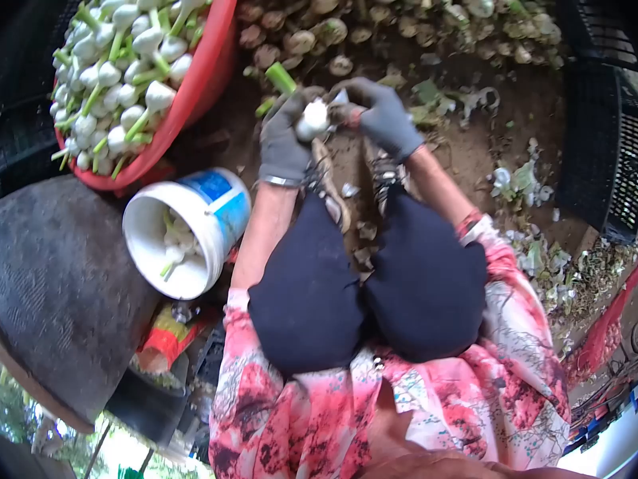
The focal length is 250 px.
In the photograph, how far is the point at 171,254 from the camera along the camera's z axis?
1.801ft

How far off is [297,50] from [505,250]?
0.473 meters

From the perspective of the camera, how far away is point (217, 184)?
1.739 feet

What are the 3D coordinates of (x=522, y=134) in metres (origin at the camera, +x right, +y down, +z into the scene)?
(0.507, -0.270, 0.410)

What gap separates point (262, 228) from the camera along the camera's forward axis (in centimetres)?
32.5

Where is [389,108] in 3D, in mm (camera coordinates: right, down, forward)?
(84, -159, 257)

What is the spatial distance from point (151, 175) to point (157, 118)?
0.950 feet

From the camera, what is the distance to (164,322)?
59.7cm

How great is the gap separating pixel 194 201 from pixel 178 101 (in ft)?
0.648

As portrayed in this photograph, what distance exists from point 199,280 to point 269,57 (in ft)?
1.755

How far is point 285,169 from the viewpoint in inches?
11.71

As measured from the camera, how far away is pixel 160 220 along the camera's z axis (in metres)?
0.540

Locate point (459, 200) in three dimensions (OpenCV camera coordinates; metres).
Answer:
(0.181, -0.052, 0.276)

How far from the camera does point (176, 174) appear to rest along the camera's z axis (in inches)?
22.62

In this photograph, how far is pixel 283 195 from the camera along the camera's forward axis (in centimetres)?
32.4

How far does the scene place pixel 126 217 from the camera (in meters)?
0.430

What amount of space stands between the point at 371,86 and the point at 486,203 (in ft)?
1.545

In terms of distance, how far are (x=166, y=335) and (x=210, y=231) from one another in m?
0.393
